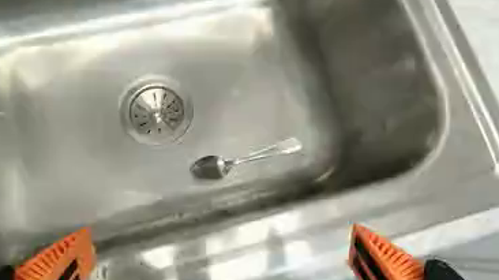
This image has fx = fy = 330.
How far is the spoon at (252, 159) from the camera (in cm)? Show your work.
Real size ~ 16.9 cm
Edges: (191, 172), (301, 149)
Size in pixels = sqrt((301 - 191)**2 + (172 - 149)**2) = 112 px
Depth = focal length * real size / size in pixels = 330 * 16.9 / 112 = 49.8 cm
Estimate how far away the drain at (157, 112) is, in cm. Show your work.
Real size ~ 10.2 cm
Edges: (123, 119), (190, 107)
Size in pixels = sqrt((190 - 123)**2 + (119 - 107)**2) = 68 px
Depth = focal length * real size / size in pixels = 330 * 10.2 / 68 = 49.5 cm
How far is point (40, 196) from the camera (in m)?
0.45
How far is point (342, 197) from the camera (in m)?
0.28
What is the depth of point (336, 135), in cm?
47.7
